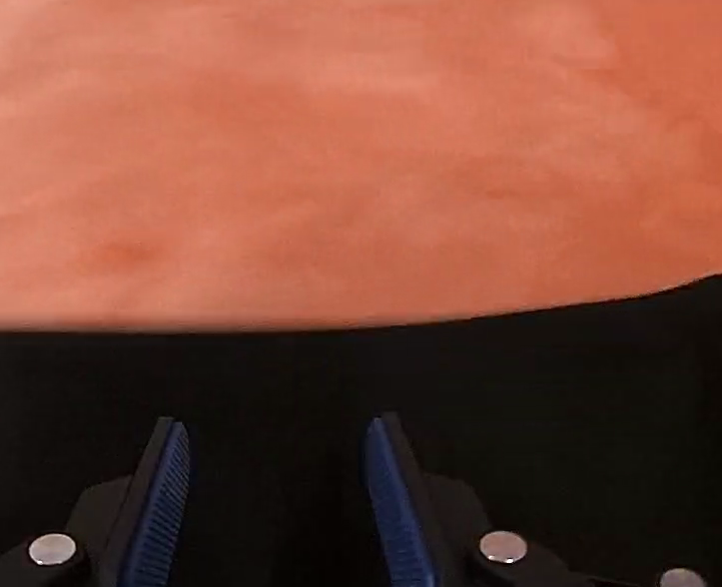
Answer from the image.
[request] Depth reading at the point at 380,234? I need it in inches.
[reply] 7.8
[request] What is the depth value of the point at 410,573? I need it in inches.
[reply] 3.4
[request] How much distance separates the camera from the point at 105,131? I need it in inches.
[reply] 9.3
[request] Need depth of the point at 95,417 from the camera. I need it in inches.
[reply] 6.4
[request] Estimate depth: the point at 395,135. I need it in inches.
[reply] 8.7
